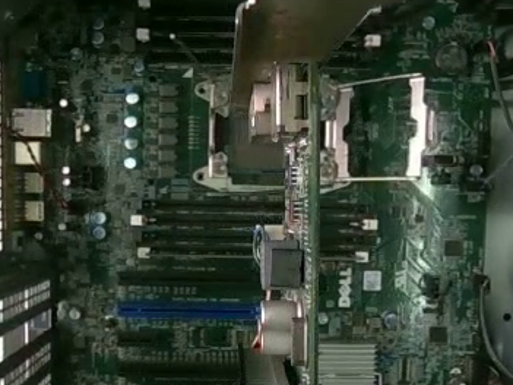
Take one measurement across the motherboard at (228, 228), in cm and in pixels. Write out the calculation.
True span ≈ 30.0 cm
Edges: (22, 222), (482, 236)
Span in the image = √((482 − 22)² + (236 − 222)²) = 460 px
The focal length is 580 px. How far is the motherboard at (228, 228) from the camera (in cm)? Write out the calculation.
Distance from the camera = focal length × true span / span in the image = 580 × 30.0 / 460 = 37.8 cm
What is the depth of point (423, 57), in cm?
37.2
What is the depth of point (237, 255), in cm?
37.8
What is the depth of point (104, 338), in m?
0.385
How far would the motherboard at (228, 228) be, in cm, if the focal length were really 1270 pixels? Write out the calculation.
Distance from the camera = focal length × true span / span in the image = 1270 × 30.0 / 460 = 82.8 cm
